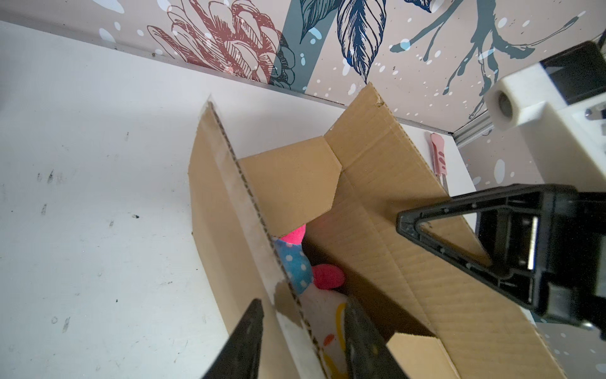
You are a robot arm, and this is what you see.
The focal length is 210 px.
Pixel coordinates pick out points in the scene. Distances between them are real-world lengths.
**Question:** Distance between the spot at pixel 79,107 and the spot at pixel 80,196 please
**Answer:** 12.4 cm

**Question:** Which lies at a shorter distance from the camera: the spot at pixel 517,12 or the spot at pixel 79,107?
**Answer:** the spot at pixel 79,107

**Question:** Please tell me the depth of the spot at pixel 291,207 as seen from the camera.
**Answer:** 16.8 cm

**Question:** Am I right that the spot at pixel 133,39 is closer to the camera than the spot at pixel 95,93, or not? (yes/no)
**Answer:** no

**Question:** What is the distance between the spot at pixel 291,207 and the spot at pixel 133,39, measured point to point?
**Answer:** 43.2 cm

